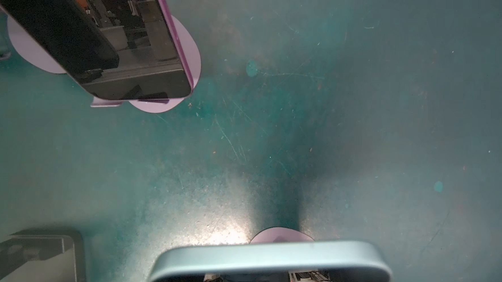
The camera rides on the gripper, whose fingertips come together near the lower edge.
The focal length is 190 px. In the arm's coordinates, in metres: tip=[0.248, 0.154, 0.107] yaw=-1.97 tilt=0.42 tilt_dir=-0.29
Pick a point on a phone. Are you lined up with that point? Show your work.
Phone: pixel (112, 41)
Going straight down, the gripper lands at: (275, 214)
Gap right in the image ~ -0.087 m
Gap up in the image ~ 0.113 m
Image right, in the arm's axes = (cos(yaw), sin(yaw)) = (cos(-1.97), sin(-1.97)) = (-0.389, -0.921)
Image up, in the arm's axes = (-sin(yaw), cos(yaw)) = (0.921, -0.389)
Move = gap right * image right + gap up * image up = -0.087 * (-0.389, -0.921) + 0.113 * (0.921, -0.389) = (0.138, 0.036) m
New position = tip + move = (0.248, 0.154) + (0.138, 0.036) = (0.386, 0.190) m
Length of the move = sqrt(0.138**2 + 0.036**2) = 0.143 m
Lined up (within 0.02 m)? 0.143 >= 0.02, so no
